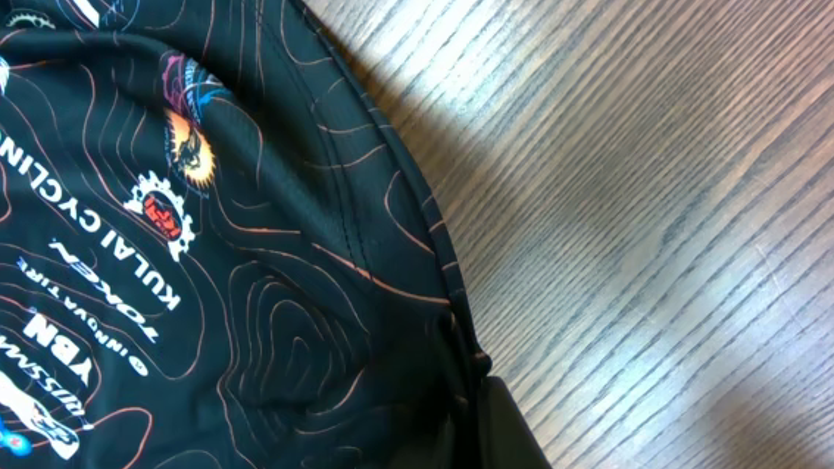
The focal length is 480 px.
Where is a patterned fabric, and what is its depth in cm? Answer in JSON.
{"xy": [239, 349], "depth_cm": 24.2}
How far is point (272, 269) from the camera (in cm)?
22.9
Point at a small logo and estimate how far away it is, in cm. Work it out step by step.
Position in the image: (156, 205)
Endpoints: (137, 184), (191, 240)
Size in pixels = √((191 − 137)² + (240 − 184)²) = 78 px
Physical size ≈ 3.6 cm
Depth = focal length × physical size ÷ size in pixels = 480 × 3.6 ÷ 78 = 22.2 cm
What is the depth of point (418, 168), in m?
0.222
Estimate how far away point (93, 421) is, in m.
0.267
